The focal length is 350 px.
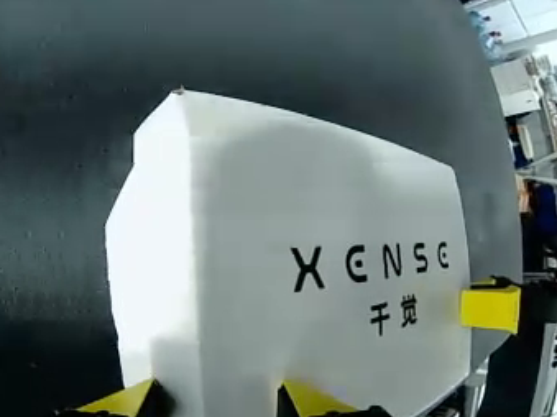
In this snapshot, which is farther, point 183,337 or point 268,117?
point 268,117

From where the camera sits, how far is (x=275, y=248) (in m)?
0.108

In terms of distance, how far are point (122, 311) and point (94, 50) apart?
0.112m

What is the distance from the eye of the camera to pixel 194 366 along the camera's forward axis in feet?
0.286

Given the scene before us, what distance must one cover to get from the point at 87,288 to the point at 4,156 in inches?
2.38

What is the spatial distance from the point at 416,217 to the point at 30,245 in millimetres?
170

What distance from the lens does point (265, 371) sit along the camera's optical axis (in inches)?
3.89

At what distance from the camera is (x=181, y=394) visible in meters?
0.088

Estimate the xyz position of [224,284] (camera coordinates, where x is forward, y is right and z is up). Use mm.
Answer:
(95, -15, -21)

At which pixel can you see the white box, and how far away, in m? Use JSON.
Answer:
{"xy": [281, 284], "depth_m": 0.107}

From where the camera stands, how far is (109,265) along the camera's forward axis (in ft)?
0.385

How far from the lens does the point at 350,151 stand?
0.138m

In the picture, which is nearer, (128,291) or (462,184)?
(128,291)

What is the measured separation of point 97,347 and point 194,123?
8.8 centimetres

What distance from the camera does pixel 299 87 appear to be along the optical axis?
0.197m

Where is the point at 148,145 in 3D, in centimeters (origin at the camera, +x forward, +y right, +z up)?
(10.5, -4.1, 2.1)

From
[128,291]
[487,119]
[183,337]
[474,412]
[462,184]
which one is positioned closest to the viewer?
[183,337]

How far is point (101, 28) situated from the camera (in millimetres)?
128
